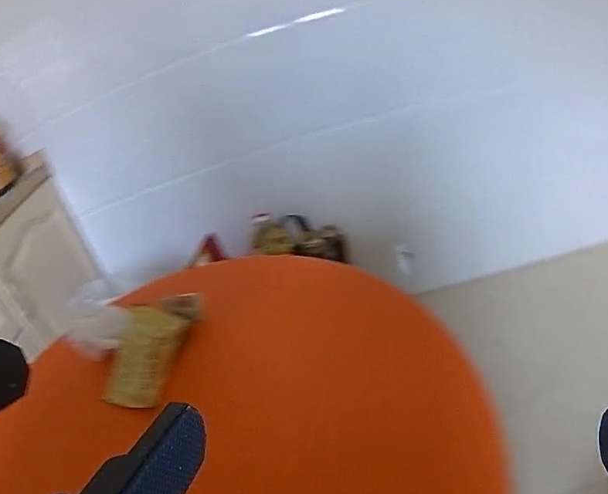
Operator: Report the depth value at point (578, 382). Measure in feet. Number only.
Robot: 3.3
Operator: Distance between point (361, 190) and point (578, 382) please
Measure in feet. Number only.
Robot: 2.6
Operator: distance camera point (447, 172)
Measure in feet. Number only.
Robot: 4.3
